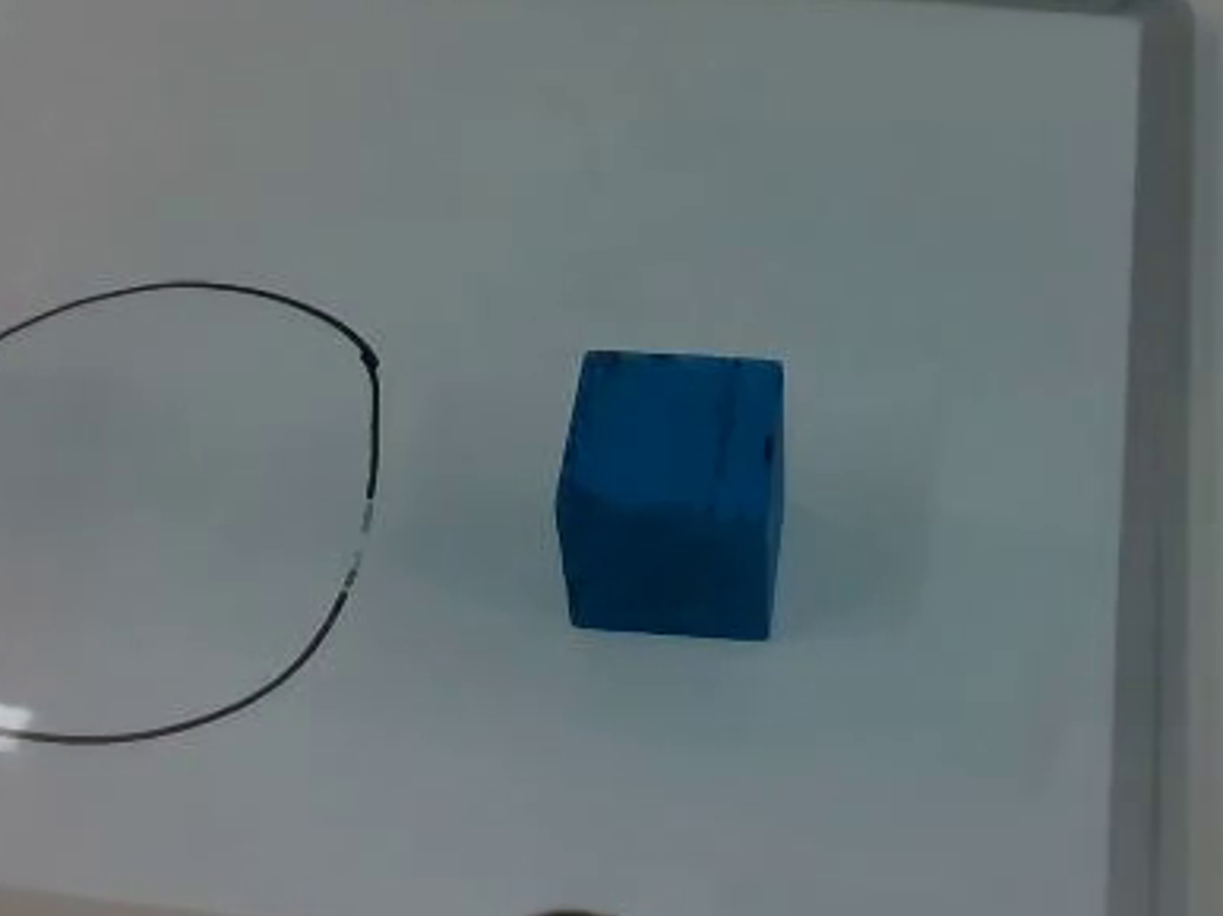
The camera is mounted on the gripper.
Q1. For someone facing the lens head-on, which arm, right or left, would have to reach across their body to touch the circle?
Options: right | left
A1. left

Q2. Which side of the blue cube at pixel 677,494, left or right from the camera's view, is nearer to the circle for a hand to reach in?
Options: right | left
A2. left

